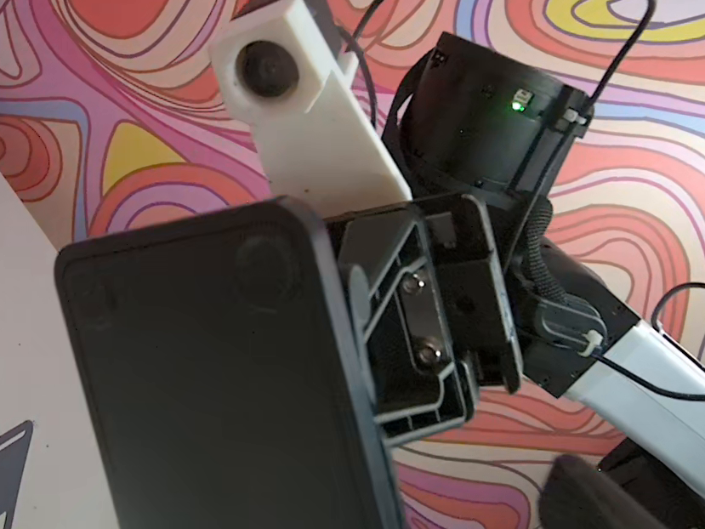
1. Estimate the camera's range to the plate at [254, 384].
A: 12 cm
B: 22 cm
A
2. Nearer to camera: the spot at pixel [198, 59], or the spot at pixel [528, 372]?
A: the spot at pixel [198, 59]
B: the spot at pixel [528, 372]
B
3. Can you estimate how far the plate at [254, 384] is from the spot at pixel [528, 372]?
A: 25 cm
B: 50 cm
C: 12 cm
A
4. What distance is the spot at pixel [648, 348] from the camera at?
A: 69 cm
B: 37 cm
B
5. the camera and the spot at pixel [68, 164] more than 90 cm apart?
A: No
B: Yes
A
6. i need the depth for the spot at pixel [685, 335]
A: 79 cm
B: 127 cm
A
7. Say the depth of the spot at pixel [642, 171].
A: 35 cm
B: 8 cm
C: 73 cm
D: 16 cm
C
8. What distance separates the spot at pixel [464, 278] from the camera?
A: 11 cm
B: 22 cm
B
